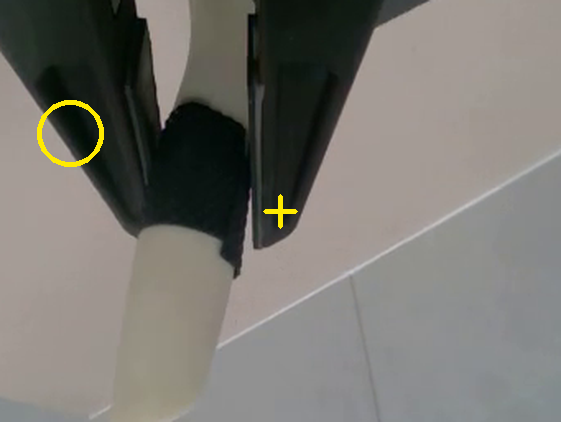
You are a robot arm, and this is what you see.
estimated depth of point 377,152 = 49 centimetres
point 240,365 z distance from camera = 72 centimetres
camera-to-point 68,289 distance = 65 centimetres
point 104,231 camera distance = 56 centimetres
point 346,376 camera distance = 59 centimetres
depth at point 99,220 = 54 centimetres
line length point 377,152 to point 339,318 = 23 centimetres
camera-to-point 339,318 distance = 63 centimetres
